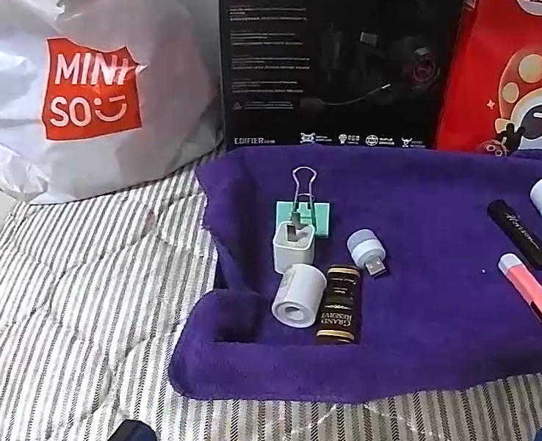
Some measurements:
What's the camera's distance to pixel column 358, row 283? In cm, please.
about 30.5 centimeters
Depth reading at pixel column 499, row 84? In cm, please.
about 36.3 centimeters
Please tell me the depth of pixel column 264, row 291 as seen from the camera. In cm, please.
about 31.2 centimeters
